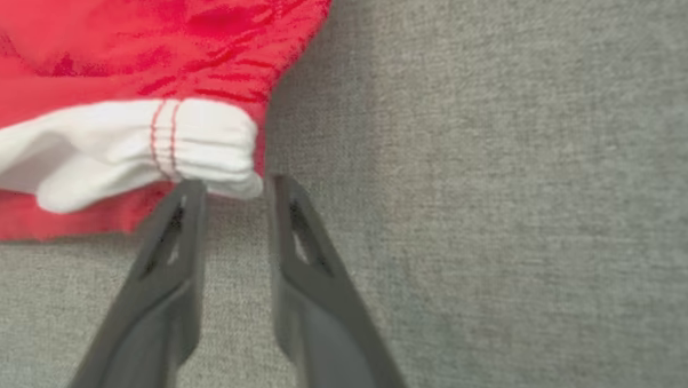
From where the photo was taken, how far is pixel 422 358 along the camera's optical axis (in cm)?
12.2

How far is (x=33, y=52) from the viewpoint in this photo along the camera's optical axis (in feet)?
0.522

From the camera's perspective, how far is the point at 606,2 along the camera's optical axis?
0.115 meters

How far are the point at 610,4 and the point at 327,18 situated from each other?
0.058m

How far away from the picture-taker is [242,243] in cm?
13.9

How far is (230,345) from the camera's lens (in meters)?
0.139

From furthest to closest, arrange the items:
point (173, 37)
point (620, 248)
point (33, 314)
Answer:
point (33, 314) > point (173, 37) > point (620, 248)

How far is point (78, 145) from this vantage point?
131 mm

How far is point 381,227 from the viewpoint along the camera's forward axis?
0.127 m

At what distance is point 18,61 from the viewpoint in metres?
0.174

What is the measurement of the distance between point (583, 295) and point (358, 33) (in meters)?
0.071

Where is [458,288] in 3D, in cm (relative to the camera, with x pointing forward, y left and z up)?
(11.9, -2.2, -1.8)

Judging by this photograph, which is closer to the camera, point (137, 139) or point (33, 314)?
point (137, 139)

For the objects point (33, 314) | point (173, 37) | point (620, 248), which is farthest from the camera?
point (33, 314)

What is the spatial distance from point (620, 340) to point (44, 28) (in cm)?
16.6

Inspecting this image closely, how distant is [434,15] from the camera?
129 millimetres

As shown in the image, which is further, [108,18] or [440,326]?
[108,18]

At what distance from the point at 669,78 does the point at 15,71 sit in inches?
7.11

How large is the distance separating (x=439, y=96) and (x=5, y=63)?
0.498 ft

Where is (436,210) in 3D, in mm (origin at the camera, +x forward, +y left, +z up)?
(122, -18, -3)

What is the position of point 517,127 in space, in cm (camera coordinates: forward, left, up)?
(11.8, -3.3, 1.3)

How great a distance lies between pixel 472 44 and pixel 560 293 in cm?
5.1
